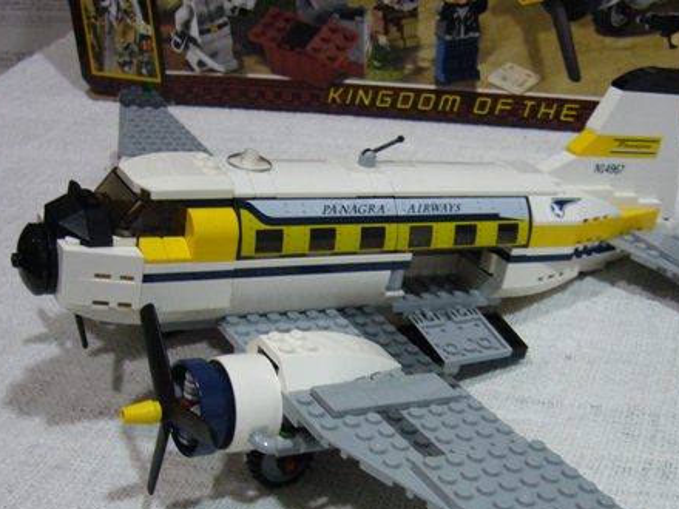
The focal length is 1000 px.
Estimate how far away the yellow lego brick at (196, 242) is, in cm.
33.3
